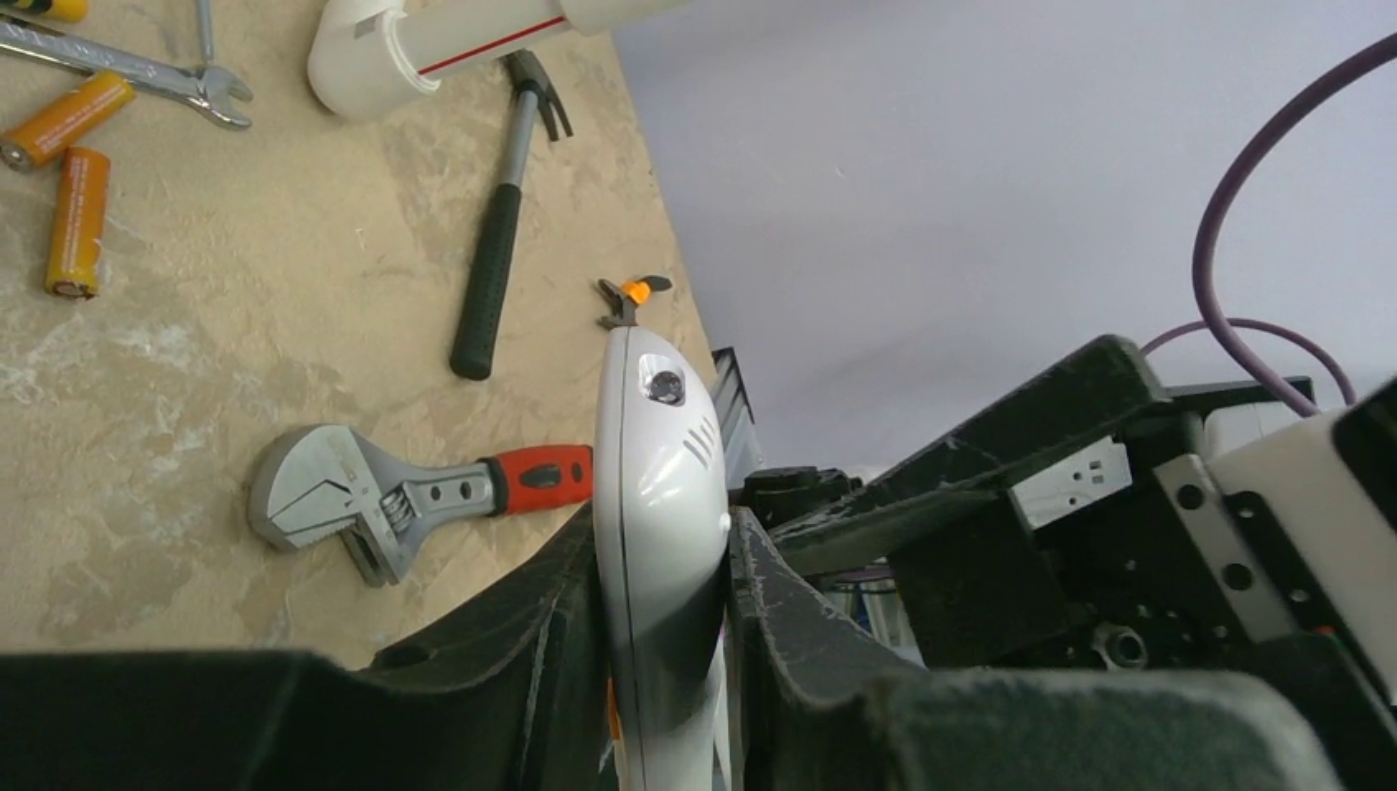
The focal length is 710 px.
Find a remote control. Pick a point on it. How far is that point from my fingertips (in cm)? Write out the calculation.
Where the fingertips would meet: pixel (671, 518), depth ~ 14.8 cm
Remote control: pixel (659, 478), depth ~ 10.0 cm
Forward = object depth - fingertip depth = 10.0 - 14.8 = -4.8 cm
Right of the fingertips ~ 0.1 cm
Down from the fingertips ~ -1.3 cm
Straight-line distance = sqrt(forward**2 + right**2 + down**2) = sqrt((-4.8)**2 + 0.1**2 + (-1.3)**2) = 5.0 cm
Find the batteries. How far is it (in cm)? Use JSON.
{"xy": [74, 173], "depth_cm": 19.9}
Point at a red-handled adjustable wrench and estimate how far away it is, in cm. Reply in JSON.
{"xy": [414, 491], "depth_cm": 29.7}
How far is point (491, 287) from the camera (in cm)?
37.3
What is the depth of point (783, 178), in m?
0.724
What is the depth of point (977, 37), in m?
0.634
